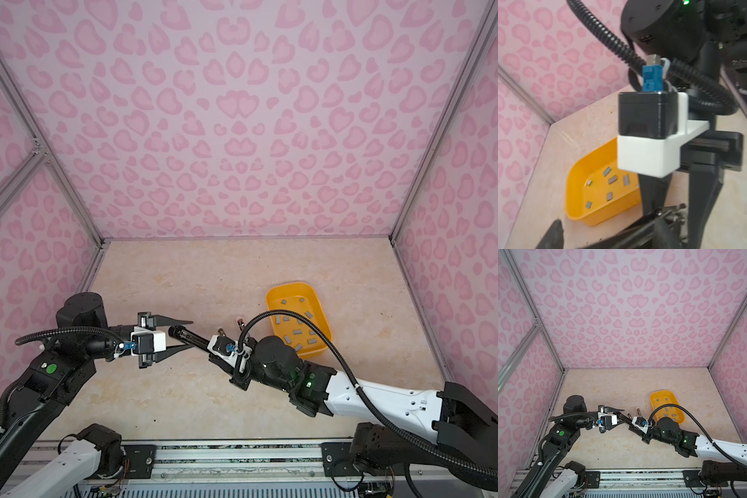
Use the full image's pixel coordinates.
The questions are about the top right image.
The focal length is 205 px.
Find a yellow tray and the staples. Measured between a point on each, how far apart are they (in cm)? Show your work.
Yellow tray: at (575, 187), depth ≈ 54.9 cm
Staples: at (610, 179), depth ≈ 54.0 cm
Gap across the image ≈ 9.6 cm
Depth gap = 54.9 - 54.0 = 0.9 cm
Total distance = √(gap across the image² + depth gap²) = √(9.6² + 0.9²) = 9.6 cm
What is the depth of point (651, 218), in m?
0.163
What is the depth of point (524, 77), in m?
0.889
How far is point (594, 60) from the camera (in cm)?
82.3
